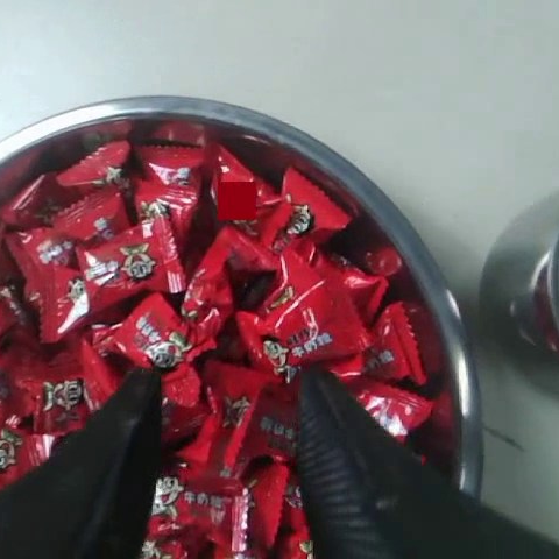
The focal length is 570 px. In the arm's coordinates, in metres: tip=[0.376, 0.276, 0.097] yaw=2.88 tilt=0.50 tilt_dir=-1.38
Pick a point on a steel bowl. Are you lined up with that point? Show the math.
Steel bowl: pixel (50, 144)
Where the gripper would land: (282, 367)
Error right in the picture ≈ -0.092 m
Error up in the picture ≈ 0.084 m
Picture right, in the arm's axes = (cos(yaw), sin(yaw)) = (cos(2.88), sin(2.88)) = (-0.966, 0.259)
Picture up, in the arm's axes = (-sin(yaw), cos(yaw)) = (-0.259, -0.966)
Move = error right × picture right + error up × picture up = -0.092 × (-0.966, 0.259) + 0.084 × (-0.259, -0.966) = (0.067, -0.105) m
New position = tip + move = (0.376, 0.276) + (0.067, -0.105) = (0.443, 0.171) m
Length of the move = √(0.067² + (-0.105)²) = 0.125 m
Lined up (within 0.02 m)? 0.125 ≥ 0.02, so no
